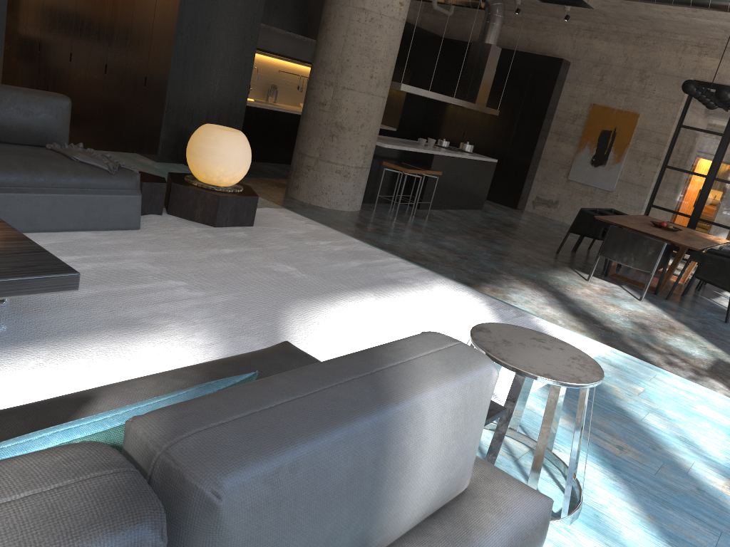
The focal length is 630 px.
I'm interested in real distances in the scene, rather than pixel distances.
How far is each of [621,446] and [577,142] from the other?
35.4 feet

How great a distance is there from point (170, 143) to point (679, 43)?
9436 millimetres

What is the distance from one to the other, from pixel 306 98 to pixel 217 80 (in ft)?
6.79

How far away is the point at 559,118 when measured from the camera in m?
12.6

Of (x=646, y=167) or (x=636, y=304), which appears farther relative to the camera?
(x=646, y=167)

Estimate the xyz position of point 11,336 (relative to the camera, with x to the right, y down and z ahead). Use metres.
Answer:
(-1.29, 0.23, 2.31)

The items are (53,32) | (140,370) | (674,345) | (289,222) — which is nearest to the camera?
(140,370)

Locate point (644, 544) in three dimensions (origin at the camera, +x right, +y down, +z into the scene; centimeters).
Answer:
(90, 87, 204)

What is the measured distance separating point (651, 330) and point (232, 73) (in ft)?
16.5

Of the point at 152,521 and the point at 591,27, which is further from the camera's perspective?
the point at 591,27

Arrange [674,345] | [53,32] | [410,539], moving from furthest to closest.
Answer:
[53,32], [674,345], [410,539]

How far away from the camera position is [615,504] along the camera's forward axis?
7.29 feet

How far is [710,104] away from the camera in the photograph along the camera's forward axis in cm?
869

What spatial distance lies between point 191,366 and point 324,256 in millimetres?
2726

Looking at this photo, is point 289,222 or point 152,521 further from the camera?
point 289,222

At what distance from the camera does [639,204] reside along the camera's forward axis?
11860 millimetres

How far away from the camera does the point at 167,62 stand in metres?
5.98

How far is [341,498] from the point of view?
938mm

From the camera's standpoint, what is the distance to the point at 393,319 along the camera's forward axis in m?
3.48

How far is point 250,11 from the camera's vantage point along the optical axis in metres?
6.43

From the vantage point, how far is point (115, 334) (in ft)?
8.32

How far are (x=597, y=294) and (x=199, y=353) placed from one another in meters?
5.86

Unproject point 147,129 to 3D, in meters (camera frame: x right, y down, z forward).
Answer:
(-2.15, -1.42, 6.25)
